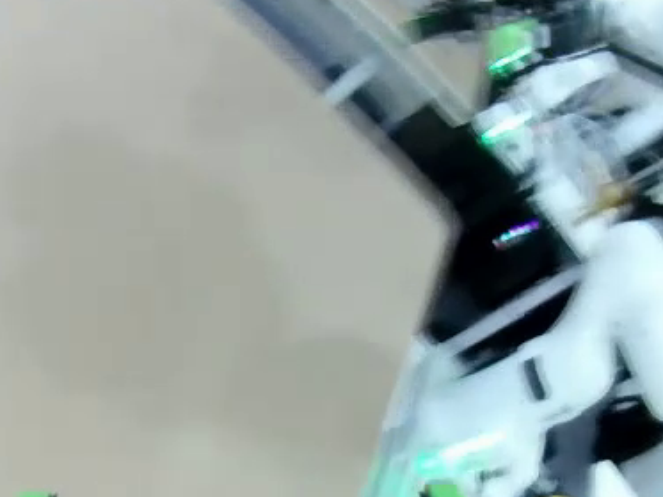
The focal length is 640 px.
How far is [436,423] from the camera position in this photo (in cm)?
85.7

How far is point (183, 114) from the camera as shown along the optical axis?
65.9cm

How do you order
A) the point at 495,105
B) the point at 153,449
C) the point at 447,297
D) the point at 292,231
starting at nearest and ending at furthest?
the point at 153,449, the point at 292,231, the point at 495,105, the point at 447,297

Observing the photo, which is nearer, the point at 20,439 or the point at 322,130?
the point at 20,439

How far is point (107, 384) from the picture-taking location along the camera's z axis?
1.379ft

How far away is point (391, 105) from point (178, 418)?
213.2cm

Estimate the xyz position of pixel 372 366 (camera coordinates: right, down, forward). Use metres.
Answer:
(0.042, 0.117, 0.638)

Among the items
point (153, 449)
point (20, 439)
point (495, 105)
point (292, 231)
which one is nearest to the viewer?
point (20, 439)

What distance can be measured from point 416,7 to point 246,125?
156.1 cm

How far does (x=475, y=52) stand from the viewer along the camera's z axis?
2.24 metres

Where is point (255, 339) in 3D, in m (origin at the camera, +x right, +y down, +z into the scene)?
(-0.065, 0.078, 0.546)

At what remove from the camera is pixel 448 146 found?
1893 mm

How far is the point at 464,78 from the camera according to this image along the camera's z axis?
75.51 inches

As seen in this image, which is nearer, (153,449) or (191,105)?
(153,449)

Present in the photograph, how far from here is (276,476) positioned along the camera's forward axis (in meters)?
0.48

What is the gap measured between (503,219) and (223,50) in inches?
61.77

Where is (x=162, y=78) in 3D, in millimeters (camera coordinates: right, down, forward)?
(-179, -189, 672)

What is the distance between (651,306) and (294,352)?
41.9cm

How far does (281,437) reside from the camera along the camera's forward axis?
1.656 ft

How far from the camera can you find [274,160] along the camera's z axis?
0.72 metres

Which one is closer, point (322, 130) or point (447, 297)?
point (322, 130)

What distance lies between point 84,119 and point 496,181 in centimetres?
151.0

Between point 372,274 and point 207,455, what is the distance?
34.0 centimetres
